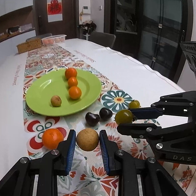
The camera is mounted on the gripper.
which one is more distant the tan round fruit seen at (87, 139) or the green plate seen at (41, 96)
the green plate
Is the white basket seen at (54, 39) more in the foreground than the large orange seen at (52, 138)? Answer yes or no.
no
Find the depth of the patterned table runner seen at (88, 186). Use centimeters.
12.1 centimeters
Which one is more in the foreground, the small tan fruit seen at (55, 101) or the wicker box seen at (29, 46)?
the small tan fruit
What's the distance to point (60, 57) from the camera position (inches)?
21.6 inches
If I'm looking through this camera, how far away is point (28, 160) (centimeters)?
5.7 centimeters
